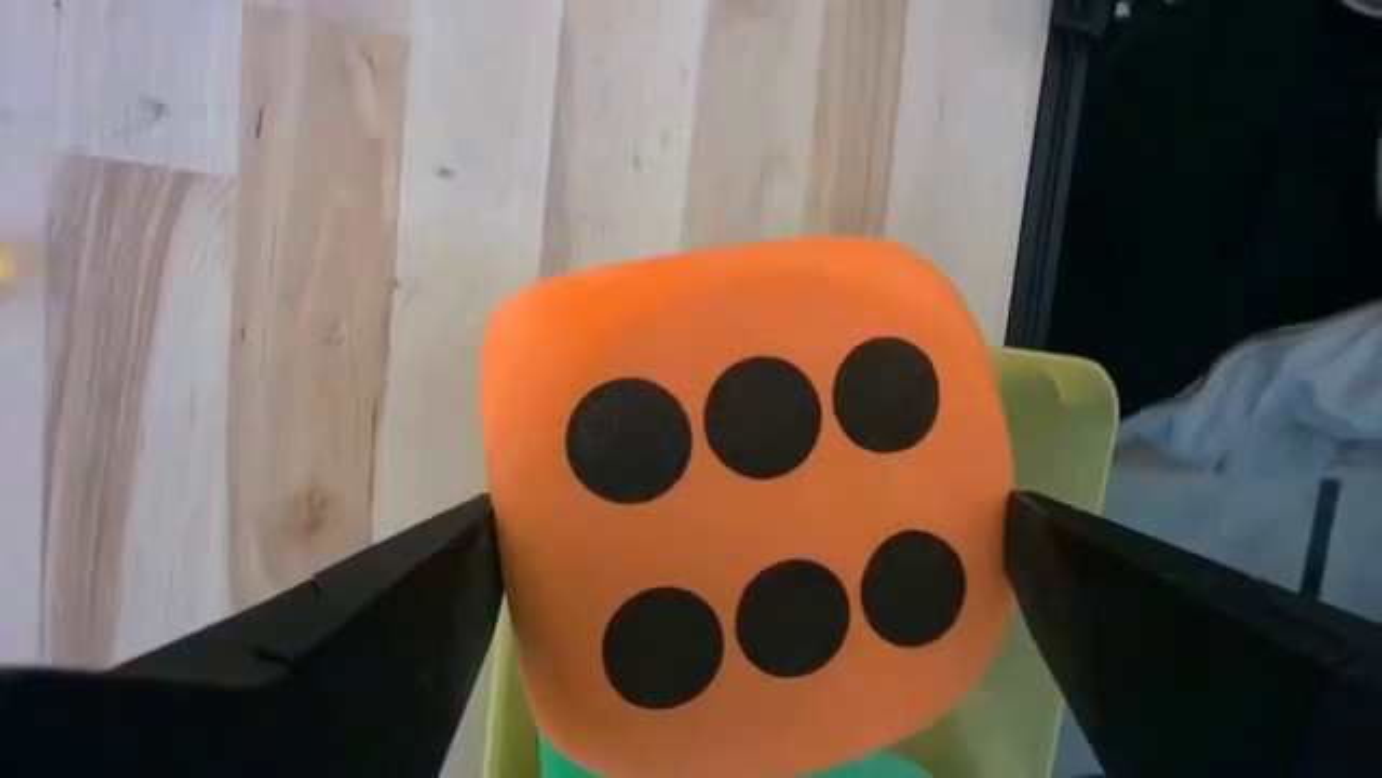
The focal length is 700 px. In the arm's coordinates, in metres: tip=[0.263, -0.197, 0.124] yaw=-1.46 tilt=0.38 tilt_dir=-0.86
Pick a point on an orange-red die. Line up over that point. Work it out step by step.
Orange-red die: at (746, 498)
Spot straight below the gripper: (761, 517)
Error right in the image ≈ -0.007 m
Error up in the image ≈ 0.007 m
Image right, in the arm's axes = (cos(yaw), sin(yaw)) = (cos(-1.46), sin(-1.46)) = (0.111, -0.994)
Image up, in the arm's axes = (-sin(yaw), cos(yaw)) = (0.994, 0.111)
Move = error right × image right + error up × image up = -0.007 × (0.111, -0.994) + 0.007 × (0.994, 0.111) = (0.006, 0.008) m
New position = tip + move = (0.263, -0.197) + (0.006, 0.008) = (0.269, -0.189) m
Length of the move = √(0.006² + 0.008²) = 0.010 m
Lined up to begin with (within 0.02 m)? 0.010 < 0.02, so yes
